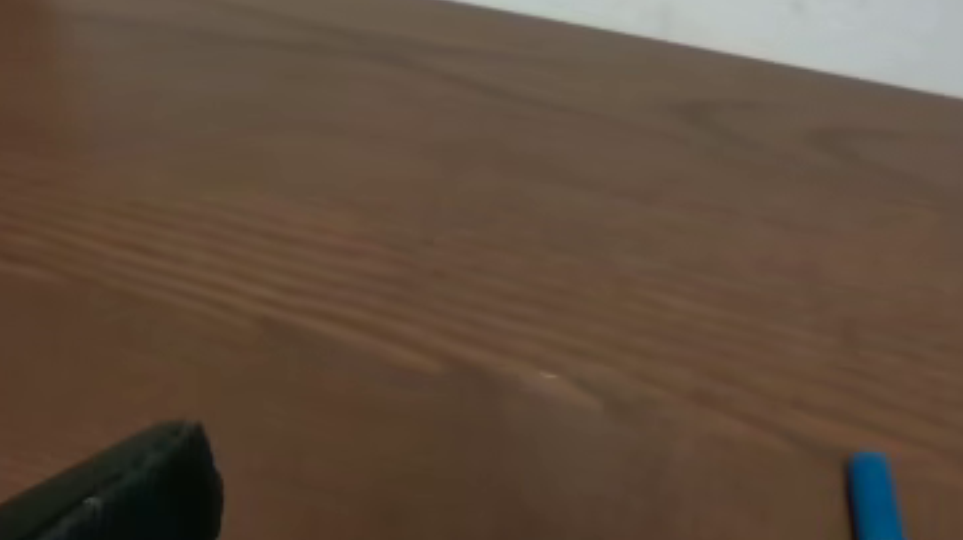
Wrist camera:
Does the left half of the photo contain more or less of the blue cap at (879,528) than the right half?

Less

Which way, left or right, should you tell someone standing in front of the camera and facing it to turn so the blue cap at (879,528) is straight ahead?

Left

